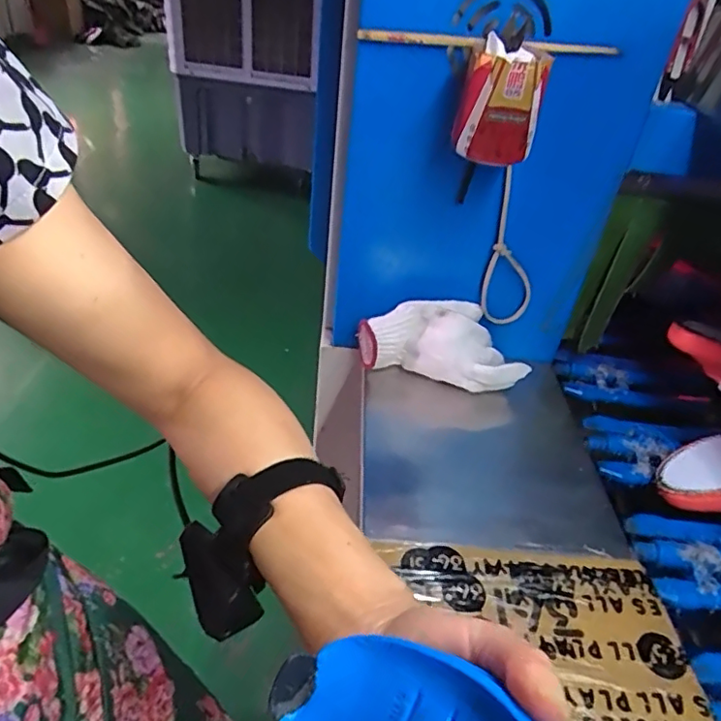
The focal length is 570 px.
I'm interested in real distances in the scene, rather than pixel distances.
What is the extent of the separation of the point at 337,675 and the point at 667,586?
0.400m

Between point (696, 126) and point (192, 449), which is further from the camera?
point (696, 126)

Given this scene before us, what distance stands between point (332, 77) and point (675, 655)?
1.990 ft

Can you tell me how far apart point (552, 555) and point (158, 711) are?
326mm

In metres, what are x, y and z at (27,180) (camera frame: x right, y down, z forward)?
(-0.138, -0.075, 0.236)

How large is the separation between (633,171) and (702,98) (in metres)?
0.083

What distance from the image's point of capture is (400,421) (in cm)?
79.5

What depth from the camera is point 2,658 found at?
0.997 feet

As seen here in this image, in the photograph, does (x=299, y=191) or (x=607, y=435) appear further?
(x=299, y=191)

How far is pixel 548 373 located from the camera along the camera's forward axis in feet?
2.247

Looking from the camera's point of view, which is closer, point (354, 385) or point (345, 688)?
point (345, 688)

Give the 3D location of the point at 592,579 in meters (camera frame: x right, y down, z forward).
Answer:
(0.189, 0.178, 0.462)

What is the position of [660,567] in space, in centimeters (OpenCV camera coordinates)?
(27.8, 19.2, 52.6)

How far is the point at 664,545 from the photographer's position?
535mm

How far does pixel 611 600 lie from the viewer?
0.451 meters

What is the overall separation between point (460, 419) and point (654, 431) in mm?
232

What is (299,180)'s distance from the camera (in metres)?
2.710

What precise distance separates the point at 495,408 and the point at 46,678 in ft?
1.607

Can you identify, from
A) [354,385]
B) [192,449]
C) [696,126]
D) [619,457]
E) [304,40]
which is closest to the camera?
[192,449]

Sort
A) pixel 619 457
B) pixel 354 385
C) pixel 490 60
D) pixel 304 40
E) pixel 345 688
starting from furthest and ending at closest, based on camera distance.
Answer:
1. pixel 304 40
2. pixel 354 385
3. pixel 619 457
4. pixel 490 60
5. pixel 345 688

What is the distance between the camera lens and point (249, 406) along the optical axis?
36.9 cm

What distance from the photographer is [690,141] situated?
1.768ft

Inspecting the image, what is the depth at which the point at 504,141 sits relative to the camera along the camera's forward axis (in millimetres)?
488
